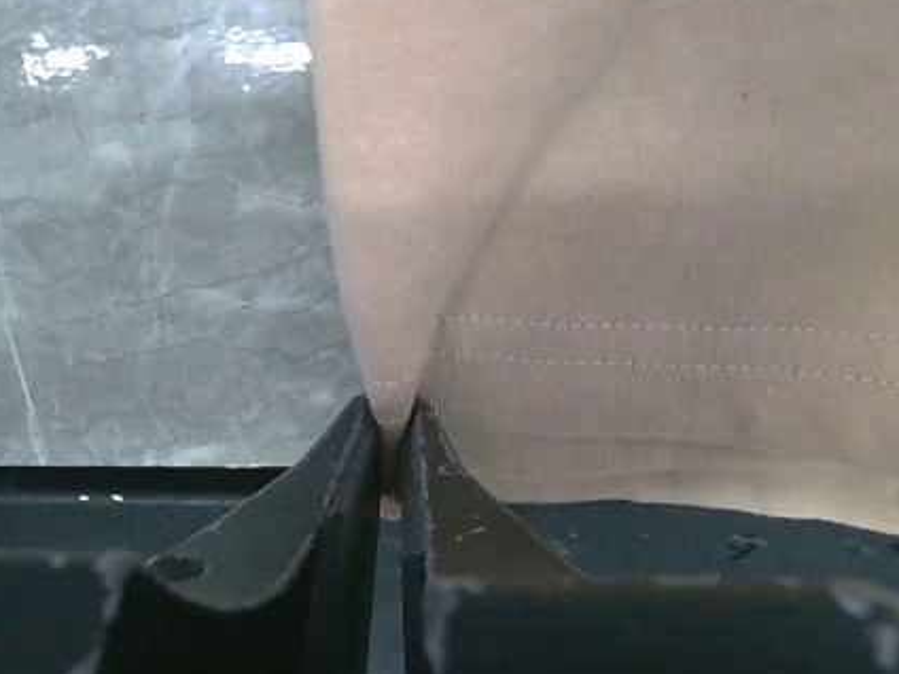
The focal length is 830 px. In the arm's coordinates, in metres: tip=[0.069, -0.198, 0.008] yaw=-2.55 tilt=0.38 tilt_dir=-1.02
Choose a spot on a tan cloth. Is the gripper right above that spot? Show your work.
Tan cloth: pixel (713, 100)
Where the gripper would land: (392, 409)
Gap right in the picture ≈ 0.047 m
Gap up in the picture ≈ 0.058 m
Picture right, in the arm's axes = (cos(yaw), sin(yaw)) = (cos(-2.55), sin(-2.55)) = (-0.830, -0.558)
Picture up, in the arm's axes = (-sin(yaw), cos(yaw)) = (0.558, -0.830)
Move = gap right · picture right + gap up · picture up = 0.047 · (-0.830, -0.558) + 0.058 · (0.558, -0.830) = (-0.007, -0.074) m
Target = tip + move = (0.069, -0.198) + (-0.007, -0.074) = (0.062, -0.272) m
Distance to move = √((-0.007)² + (-0.074)²) = 0.074 m
Lined up (within 0.02 m)? 0.074 ≥ 0.02, so no
